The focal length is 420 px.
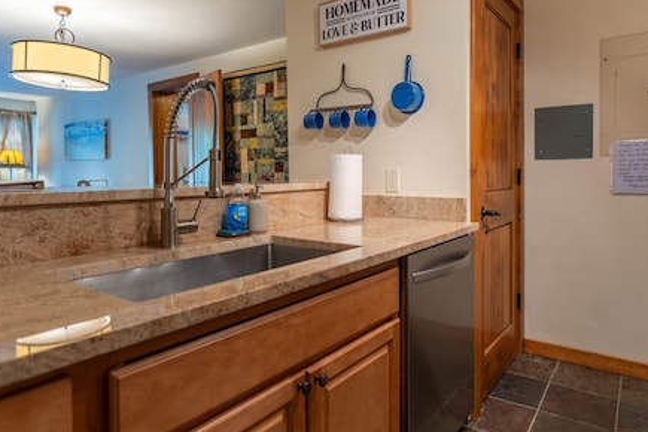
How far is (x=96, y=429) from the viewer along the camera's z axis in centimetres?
68

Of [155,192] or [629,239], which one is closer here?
[155,192]

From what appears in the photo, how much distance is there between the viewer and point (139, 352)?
2.34 ft

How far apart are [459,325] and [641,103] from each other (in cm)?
155

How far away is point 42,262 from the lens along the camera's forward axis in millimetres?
1158

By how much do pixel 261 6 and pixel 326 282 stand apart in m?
2.44

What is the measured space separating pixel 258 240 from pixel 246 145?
232cm

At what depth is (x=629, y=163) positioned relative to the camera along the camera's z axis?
2.13m

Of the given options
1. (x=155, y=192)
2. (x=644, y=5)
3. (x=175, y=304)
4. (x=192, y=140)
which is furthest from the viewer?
(x=192, y=140)

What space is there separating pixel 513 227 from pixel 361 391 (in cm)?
159

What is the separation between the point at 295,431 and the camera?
1010 mm

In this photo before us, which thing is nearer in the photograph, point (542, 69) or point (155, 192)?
point (155, 192)

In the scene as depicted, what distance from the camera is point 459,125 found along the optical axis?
5.83 ft

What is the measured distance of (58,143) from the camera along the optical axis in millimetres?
6193

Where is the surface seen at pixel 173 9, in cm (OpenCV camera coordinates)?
(-105, -145, 293)

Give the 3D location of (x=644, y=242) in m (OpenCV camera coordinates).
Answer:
(1.68, 0.13, 2.14)

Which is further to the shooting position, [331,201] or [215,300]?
[331,201]

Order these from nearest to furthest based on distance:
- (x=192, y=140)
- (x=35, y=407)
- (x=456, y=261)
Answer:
(x=35, y=407)
(x=456, y=261)
(x=192, y=140)

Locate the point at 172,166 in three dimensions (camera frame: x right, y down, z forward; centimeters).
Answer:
(-47, -16, 134)

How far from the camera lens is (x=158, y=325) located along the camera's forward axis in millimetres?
699

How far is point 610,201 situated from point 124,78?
5130mm

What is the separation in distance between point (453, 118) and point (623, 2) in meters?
1.28

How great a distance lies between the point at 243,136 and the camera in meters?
3.76
